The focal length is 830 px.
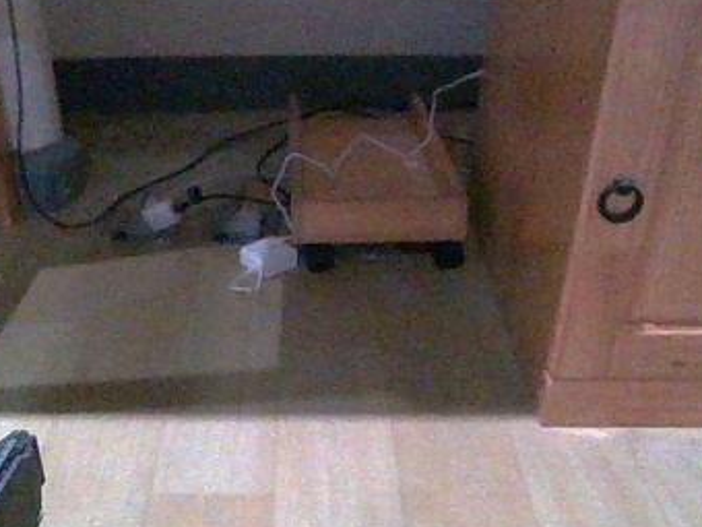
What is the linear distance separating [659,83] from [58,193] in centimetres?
99.3

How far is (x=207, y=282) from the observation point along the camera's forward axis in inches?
46.65

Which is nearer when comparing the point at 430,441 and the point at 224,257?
the point at 430,441

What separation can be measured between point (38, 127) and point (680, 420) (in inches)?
41.83

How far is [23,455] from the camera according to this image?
91mm

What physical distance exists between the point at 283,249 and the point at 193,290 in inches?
6.11

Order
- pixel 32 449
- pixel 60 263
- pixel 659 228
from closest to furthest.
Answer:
pixel 32 449 → pixel 659 228 → pixel 60 263

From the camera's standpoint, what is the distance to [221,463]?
86.6 cm

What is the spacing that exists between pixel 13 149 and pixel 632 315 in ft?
3.136

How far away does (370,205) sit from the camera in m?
1.225

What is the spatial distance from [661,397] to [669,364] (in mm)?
43

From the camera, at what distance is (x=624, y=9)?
2.349 ft

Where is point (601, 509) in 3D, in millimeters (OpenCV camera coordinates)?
(248, 244, 823)

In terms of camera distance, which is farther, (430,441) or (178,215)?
(178,215)

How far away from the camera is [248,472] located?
0.856 m

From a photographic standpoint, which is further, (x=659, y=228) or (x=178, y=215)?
(x=178, y=215)

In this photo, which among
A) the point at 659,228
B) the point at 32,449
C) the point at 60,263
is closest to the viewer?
the point at 32,449

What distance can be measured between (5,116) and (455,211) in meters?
0.709

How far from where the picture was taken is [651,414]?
93.3 cm

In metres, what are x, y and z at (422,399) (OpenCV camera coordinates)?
(0.082, 0.160, 0.970)

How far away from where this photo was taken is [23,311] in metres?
1.103

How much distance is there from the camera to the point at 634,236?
82.6 centimetres

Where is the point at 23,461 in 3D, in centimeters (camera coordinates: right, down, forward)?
(-3.7, 2.3, 9.1)
